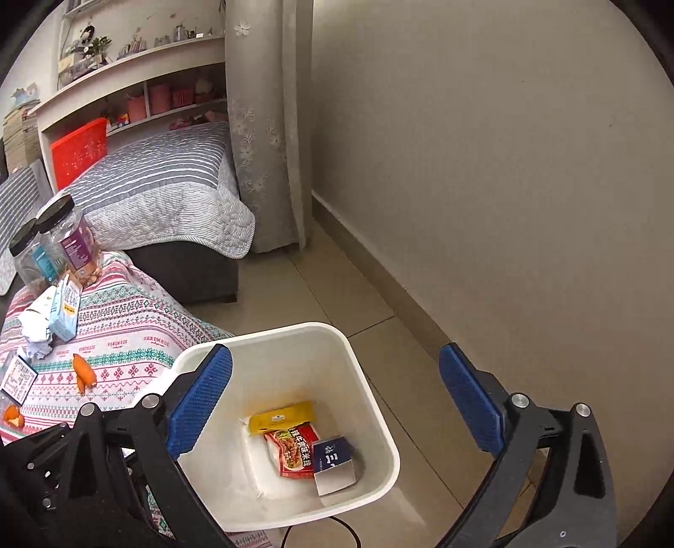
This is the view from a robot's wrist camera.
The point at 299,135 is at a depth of 57 cm.
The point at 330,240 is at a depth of 89 cm.
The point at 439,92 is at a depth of 35 cm.
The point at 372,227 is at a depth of 69 cm.
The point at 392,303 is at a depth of 68 cm.
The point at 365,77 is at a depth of 49 cm.
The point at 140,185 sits 37 cm from the camera.
